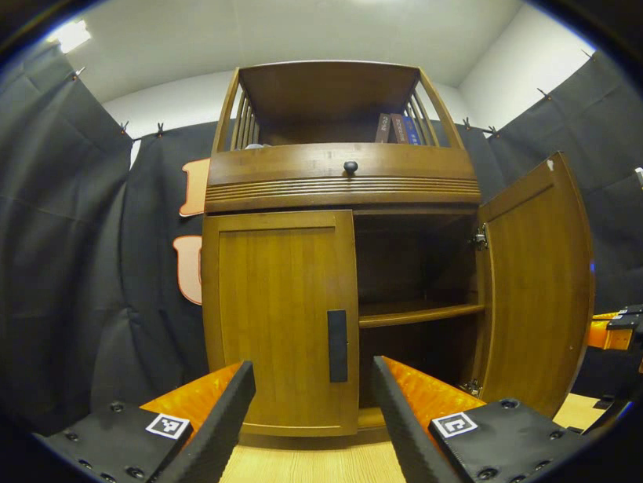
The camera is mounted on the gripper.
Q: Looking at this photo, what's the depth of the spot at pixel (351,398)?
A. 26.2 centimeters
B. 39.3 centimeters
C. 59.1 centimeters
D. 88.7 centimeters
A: B
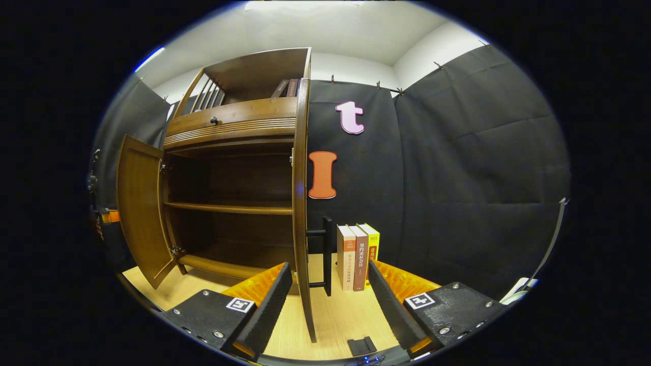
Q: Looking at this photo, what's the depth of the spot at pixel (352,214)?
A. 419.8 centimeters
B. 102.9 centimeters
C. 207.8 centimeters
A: B
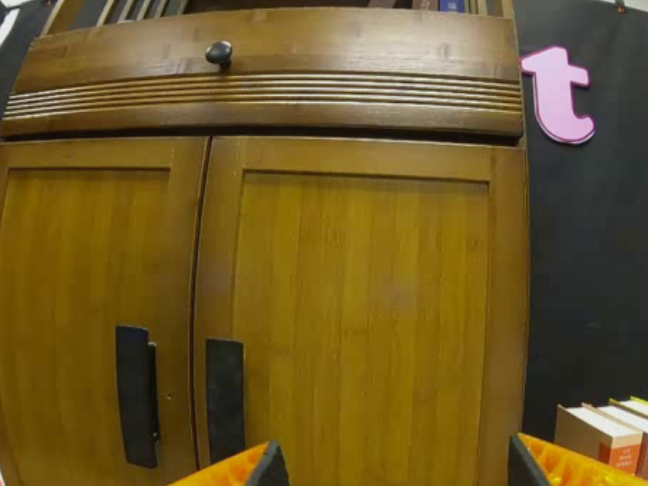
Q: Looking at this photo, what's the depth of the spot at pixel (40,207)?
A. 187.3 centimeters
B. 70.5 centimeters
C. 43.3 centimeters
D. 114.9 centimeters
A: C
